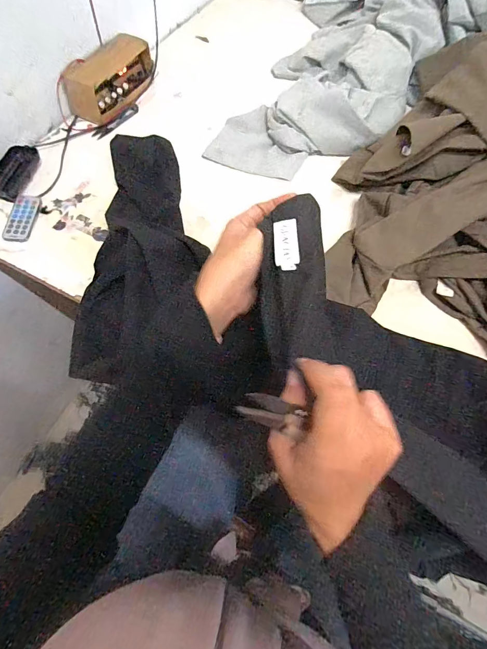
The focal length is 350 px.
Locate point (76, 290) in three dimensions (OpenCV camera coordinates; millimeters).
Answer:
(-241, -50, 490)

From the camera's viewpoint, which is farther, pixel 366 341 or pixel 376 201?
pixel 376 201

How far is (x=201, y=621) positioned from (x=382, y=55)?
88.3cm

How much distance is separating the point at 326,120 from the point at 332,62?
0.755 ft

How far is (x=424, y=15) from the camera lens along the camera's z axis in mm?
663

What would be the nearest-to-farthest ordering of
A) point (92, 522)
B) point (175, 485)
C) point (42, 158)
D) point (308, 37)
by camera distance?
point (92, 522) < point (175, 485) < point (42, 158) < point (308, 37)

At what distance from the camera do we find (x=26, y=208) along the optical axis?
53.4 centimetres

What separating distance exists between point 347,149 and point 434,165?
6.39 inches

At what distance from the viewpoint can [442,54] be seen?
0.649 metres

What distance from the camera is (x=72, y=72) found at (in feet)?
1.945

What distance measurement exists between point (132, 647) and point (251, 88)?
844 millimetres

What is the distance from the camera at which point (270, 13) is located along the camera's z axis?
0.832 meters

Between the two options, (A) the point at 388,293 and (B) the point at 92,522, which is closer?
(B) the point at 92,522

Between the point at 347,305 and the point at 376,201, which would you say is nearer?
the point at 347,305

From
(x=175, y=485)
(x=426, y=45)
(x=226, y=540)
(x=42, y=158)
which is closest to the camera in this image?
(x=226, y=540)

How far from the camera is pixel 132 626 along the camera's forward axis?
8.34 inches

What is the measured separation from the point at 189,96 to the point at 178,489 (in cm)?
72.2

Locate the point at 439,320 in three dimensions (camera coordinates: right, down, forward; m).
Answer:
(0.271, -0.009, 0.503)

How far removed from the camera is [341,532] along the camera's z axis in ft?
0.849

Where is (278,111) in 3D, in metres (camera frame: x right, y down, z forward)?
(0.064, -0.390, 0.618)

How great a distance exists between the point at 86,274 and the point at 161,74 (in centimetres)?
49.6

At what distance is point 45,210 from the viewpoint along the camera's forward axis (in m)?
0.541

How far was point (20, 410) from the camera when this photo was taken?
2.879 feet
